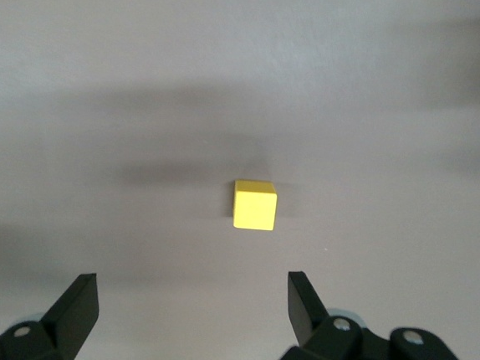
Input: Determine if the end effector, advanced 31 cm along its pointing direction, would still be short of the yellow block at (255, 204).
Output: no
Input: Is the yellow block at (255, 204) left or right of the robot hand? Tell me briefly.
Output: Going by the photo, right.
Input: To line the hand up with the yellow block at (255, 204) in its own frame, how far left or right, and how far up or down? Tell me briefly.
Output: It's 6.4 cm to the right and 2.3 cm down.
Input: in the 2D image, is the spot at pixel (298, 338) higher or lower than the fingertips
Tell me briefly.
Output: The spot at pixel (298, 338) is lower in the 2D image.
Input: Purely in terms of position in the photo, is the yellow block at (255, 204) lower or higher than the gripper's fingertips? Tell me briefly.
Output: In the photo, the yellow block at (255, 204) appears higher than the gripper's fingertips.
